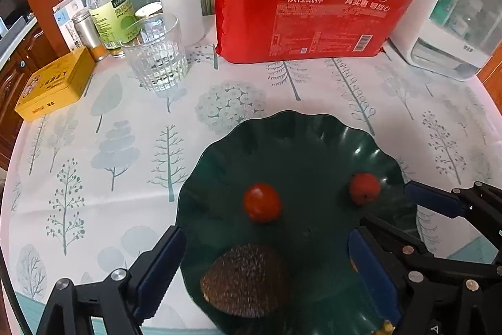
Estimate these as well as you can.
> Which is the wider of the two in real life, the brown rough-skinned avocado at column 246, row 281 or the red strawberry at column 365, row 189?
the brown rough-skinned avocado
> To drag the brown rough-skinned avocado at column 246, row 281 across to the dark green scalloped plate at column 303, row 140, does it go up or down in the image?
up
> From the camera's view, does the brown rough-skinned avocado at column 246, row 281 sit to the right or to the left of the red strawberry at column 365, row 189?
left
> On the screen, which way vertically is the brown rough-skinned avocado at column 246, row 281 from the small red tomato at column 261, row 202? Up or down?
down
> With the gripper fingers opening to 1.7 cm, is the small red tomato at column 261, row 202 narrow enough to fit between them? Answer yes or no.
no
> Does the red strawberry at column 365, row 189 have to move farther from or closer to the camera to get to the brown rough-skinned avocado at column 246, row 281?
closer
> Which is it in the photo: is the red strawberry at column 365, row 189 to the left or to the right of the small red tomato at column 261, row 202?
right
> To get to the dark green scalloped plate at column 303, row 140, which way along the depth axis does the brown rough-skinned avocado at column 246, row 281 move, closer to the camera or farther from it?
farther
